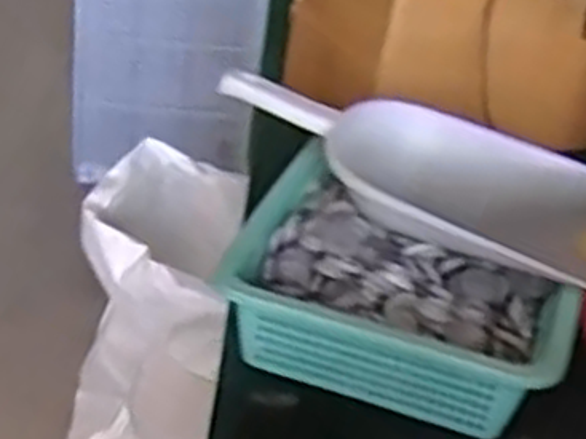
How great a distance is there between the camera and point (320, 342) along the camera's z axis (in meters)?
0.865

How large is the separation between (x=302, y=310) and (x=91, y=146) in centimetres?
154.9

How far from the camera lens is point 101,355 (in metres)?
1.382

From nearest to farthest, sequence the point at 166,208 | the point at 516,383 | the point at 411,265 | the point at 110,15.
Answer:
the point at 516,383, the point at 411,265, the point at 166,208, the point at 110,15

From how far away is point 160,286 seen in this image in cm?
125.1

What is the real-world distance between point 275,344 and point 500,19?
499 millimetres

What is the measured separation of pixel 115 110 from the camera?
7.556 ft

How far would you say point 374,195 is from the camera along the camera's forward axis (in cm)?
95.7

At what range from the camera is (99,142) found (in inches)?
91.49

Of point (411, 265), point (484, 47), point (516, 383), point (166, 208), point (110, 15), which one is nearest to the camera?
point (516, 383)

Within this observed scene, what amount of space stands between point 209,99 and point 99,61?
254mm

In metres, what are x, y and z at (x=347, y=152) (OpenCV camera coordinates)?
(0.048, -0.060, 0.983)

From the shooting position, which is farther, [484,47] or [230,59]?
[230,59]

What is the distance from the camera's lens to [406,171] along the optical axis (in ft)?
3.270

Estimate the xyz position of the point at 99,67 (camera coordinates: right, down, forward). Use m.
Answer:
(-0.407, -0.320, 2.268)

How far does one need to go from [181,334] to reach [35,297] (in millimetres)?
1184

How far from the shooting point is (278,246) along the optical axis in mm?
932

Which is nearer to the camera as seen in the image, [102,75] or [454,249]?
[454,249]

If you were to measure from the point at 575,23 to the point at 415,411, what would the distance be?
1.794ft

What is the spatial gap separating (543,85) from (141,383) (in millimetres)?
594

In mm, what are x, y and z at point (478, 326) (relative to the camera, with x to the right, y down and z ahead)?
(149, 87, 896)

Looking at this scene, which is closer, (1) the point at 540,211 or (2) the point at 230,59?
(1) the point at 540,211

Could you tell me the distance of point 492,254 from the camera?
962 mm
